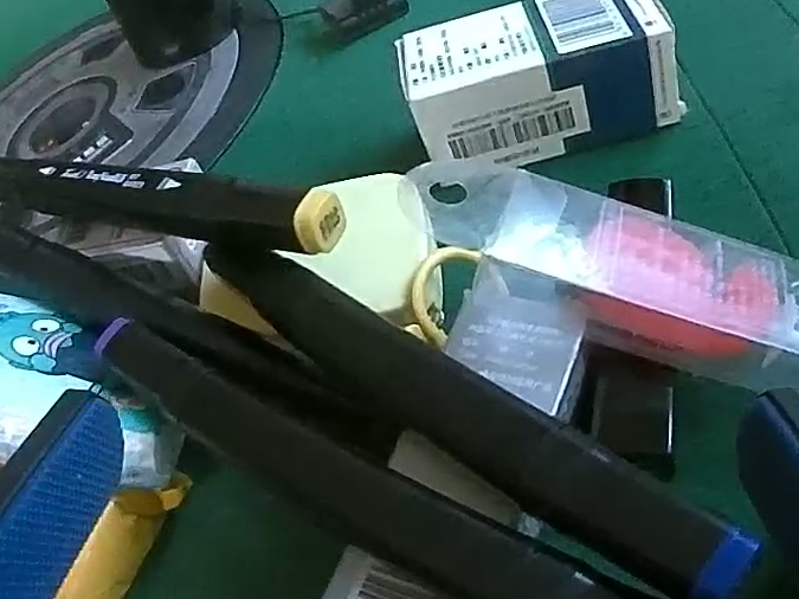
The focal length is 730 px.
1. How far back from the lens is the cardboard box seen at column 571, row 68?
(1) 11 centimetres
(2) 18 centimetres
(2) 18 centimetres
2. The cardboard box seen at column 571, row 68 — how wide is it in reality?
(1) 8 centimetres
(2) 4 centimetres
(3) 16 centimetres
(2) 4 centimetres
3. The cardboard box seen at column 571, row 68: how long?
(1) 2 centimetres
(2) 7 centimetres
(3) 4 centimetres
(2) 7 centimetres
